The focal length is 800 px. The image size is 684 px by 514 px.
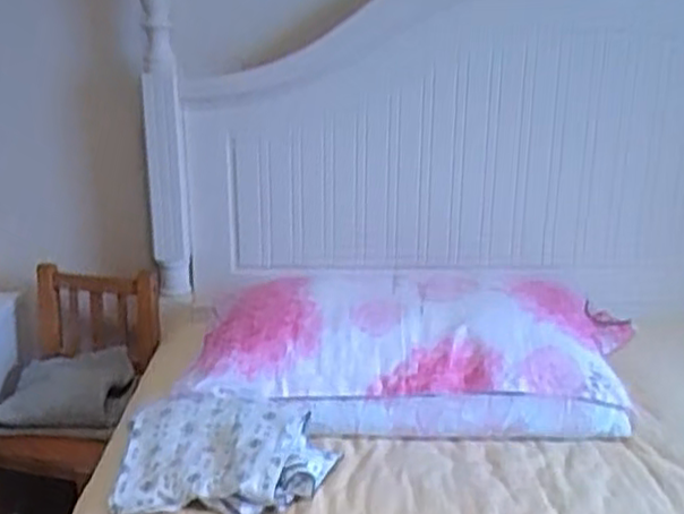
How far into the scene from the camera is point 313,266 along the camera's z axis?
5.540 feet

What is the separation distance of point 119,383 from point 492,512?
86.1 cm

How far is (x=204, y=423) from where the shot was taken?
1.194m

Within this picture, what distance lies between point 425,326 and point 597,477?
0.358 m

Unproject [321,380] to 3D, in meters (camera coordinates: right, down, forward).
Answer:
(-0.033, 0.197, 1.273)

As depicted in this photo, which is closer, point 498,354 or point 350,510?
point 350,510

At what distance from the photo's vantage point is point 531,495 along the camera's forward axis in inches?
44.19

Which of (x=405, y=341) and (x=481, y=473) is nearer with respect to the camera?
(x=481, y=473)

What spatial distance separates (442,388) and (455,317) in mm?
131

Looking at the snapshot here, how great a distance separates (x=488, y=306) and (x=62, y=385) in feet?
2.885

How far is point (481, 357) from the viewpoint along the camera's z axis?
129.8cm

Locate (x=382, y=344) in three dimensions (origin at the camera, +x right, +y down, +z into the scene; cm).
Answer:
(6.7, 14.7, 134.1)

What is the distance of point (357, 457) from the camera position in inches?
48.41

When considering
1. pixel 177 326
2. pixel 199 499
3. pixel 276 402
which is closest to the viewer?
pixel 199 499

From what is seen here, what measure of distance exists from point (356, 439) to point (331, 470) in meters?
0.108

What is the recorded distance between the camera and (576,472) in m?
1.186

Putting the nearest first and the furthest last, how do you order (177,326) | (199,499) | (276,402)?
(199,499) → (276,402) → (177,326)

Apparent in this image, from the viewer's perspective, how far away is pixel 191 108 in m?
1.572

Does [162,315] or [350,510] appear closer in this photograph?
[350,510]

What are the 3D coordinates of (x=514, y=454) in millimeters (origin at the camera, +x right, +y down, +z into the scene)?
(266, 305, 1240)

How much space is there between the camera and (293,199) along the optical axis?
1.638 metres

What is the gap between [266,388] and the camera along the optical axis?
4.194 ft

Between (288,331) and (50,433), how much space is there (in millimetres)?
556
